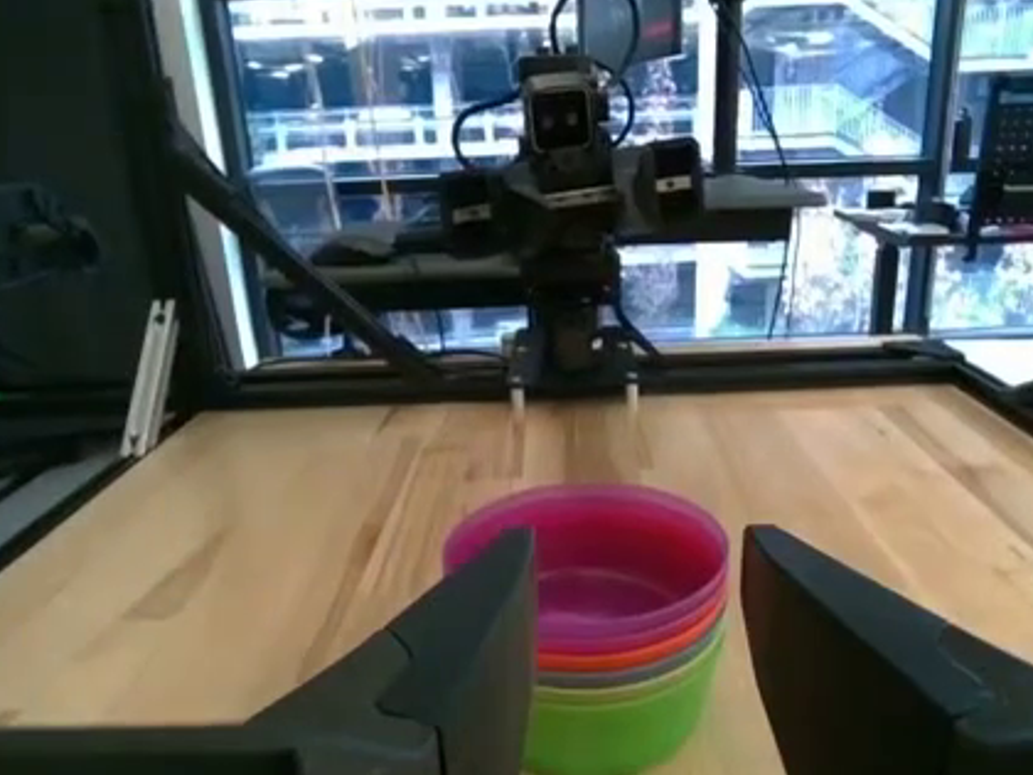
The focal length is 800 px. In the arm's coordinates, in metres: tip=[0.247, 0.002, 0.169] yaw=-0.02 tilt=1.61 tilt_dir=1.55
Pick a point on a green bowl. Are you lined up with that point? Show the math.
Green bowl: at (593, 741)
Spot straight below the gripper: below the picture
Gap right in the picture: about -0.004 m
Gap up in the picture: about 0.155 m
Picture right, in the arm's axes = (cos(yaw), sin(yaw)) = (cos(-0.02), sin(-0.02)) = (1.000, -0.020)
Picture up, in the arm's axes = (-sin(yaw), cos(yaw)) = (0.020, 1.000)
Move = gap right * picture right + gap up * picture up = -0.004 * (1.000, -0.020) + 0.155 * (0.020, 1.000) = (-0.001, 0.155) m
Goal = tip + move = (0.247, 0.002) + (-0.001, 0.155) = (0.246, 0.157) m
Length of the move = sqrt((-0.001)^2 + 0.155^2) = 0.155 m
Lined up (within 0.02 m)? 0.155 >= 0.02, so no
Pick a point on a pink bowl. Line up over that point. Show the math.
Pink bowl: at (633, 544)
Spot straight below the gripper: below the picture
Gap right in the picture: about 0.017 m
Gap up in the picture: about 0.244 m
Picture right, in the arm's axes = (cos(yaw), sin(yaw)) = (cos(-0.02), sin(-0.02)) = (1.000, -0.020)
Picture up, in the arm's axes = (-sin(yaw), cos(yaw)) = (0.020, 1.000)
Move = gap right * picture right + gap up * picture up = 0.017 * (1.000, -0.020) + 0.244 * (0.020, 1.000) = (0.022, 0.244) m
Goal = tip + move = (0.247, 0.002) + (0.022, 0.244) = (0.269, 0.246) m
Length of the move = sqrt(0.022^2 + 0.244^2) = 0.245 m
Lined up before the move (within 0.02 m)? 0.245 >= 0.02, so no
